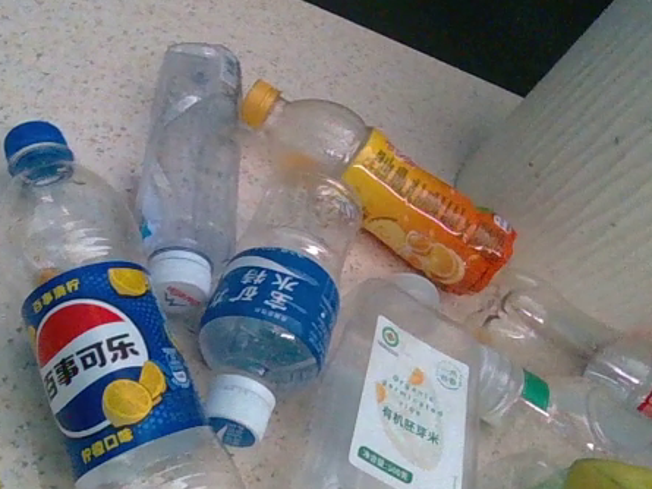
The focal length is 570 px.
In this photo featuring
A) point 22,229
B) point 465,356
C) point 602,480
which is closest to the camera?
point 602,480

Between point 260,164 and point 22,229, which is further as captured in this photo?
point 260,164

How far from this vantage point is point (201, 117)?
32.3 cm

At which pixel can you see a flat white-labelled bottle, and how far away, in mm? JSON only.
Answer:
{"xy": [403, 410], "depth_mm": 276}

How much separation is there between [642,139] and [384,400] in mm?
233

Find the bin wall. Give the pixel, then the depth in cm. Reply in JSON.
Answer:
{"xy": [623, 191], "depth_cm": 37.9}

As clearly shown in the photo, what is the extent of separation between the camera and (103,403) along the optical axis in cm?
19.9

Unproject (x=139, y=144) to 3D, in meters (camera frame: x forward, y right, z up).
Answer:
(0.355, -0.118, 0.063)

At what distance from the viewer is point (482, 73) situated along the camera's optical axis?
0.679 m

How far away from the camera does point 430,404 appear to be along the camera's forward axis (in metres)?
0.287

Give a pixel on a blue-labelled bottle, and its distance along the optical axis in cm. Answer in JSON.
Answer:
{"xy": [274, 309], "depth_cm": 25.6}

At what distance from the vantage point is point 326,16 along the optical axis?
57.8 centimetres

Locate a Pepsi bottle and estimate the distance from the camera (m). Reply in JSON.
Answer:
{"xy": [103, 366], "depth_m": 0.205}

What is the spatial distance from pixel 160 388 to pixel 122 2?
1.101ft

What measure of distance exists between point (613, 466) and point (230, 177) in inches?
9.99

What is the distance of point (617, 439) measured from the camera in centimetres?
34.0

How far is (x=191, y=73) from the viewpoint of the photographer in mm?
342

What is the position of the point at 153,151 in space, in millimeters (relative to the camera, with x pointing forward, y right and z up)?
(309, -95, 51)

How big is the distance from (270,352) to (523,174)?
26.4 centimetres

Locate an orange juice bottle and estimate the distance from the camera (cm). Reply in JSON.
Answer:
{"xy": [418, 205], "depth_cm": 37.8}

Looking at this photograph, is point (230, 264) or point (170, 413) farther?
point (230, 264)

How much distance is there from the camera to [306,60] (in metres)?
0.514
